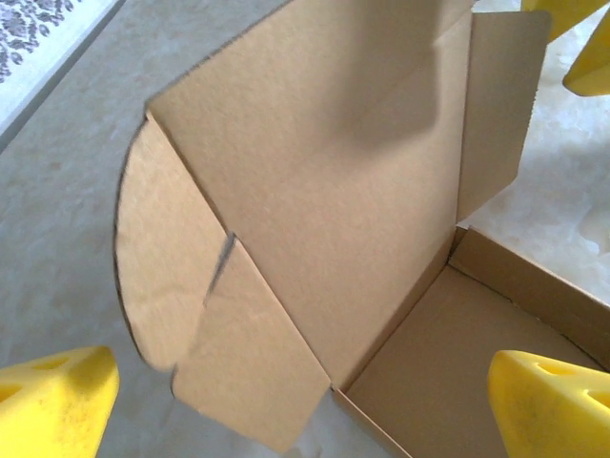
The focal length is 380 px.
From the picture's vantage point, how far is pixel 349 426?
259 mm

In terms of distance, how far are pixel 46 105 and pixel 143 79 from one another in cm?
13.0

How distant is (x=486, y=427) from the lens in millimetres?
248

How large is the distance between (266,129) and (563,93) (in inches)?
16.87

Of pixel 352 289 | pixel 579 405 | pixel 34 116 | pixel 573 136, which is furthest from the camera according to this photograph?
pixel 34 116

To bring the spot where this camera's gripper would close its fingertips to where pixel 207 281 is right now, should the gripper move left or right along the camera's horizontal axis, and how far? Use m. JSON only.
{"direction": "left", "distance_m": 0.025}

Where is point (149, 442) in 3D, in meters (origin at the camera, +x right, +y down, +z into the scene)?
(-0.108, 0.151, 0.267)

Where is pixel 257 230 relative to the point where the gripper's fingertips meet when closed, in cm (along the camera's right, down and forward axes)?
(-1.4, -3.5, 2.7)

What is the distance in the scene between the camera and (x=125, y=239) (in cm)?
7.2

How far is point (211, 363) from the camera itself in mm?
123

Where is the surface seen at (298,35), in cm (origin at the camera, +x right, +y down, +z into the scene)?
(0.0, -4.9, 9.4)

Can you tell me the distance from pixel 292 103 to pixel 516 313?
0.265m

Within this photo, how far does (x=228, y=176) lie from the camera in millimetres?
100

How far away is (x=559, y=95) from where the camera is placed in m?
0.393

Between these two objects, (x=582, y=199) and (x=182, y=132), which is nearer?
(x=182, y=132)

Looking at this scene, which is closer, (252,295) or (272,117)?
(272,117)

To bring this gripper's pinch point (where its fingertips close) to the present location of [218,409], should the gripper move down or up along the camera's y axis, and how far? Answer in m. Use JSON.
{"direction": "down", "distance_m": 0.030}

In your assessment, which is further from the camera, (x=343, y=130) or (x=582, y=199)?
(x=582, y=199)

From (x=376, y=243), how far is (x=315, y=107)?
0.094 m

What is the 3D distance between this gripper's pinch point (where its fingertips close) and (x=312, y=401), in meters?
0.130

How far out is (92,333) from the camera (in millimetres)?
314

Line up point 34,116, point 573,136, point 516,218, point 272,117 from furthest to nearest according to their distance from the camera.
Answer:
point 34,116, point 573,136, point 516,218, point 272,117

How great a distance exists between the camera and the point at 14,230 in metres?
0.380

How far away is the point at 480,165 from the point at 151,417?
0.949 feet

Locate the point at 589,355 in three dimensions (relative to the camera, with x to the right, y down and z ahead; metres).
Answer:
(0.207, 0.088, 0.264)

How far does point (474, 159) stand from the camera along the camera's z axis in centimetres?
22.8

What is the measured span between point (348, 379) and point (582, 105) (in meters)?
0.370
